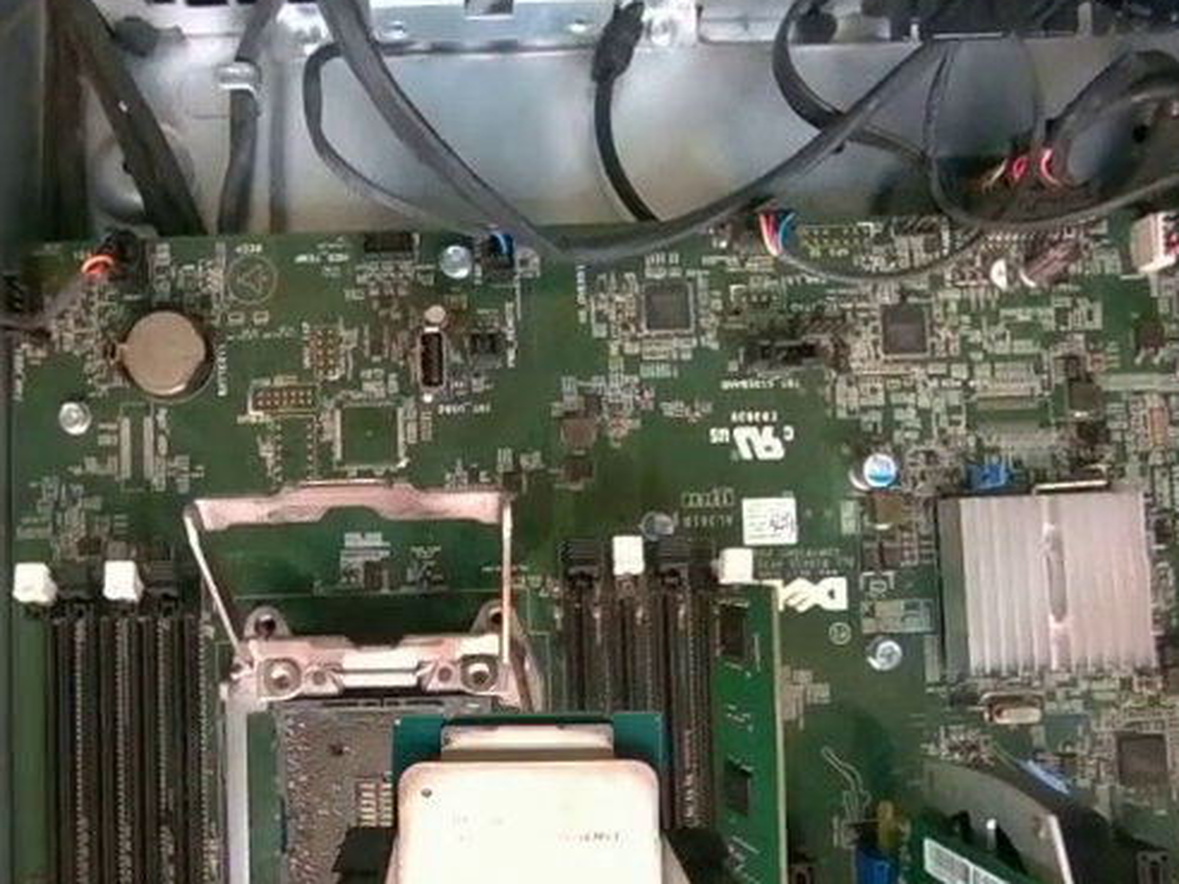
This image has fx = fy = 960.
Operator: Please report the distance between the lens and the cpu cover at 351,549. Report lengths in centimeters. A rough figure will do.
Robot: 23
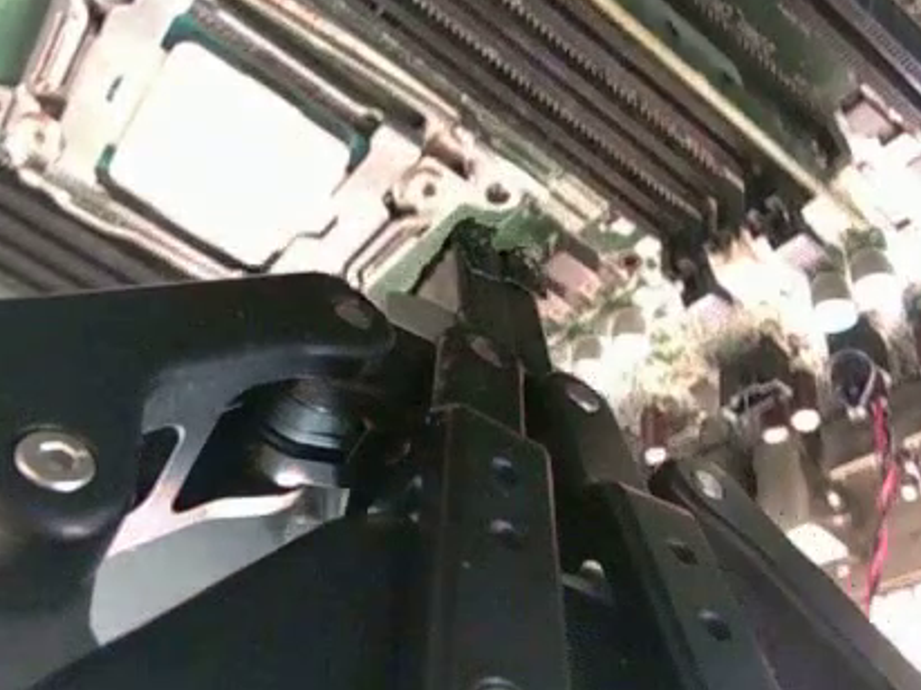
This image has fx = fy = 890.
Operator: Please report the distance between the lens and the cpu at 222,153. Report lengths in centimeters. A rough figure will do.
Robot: 18
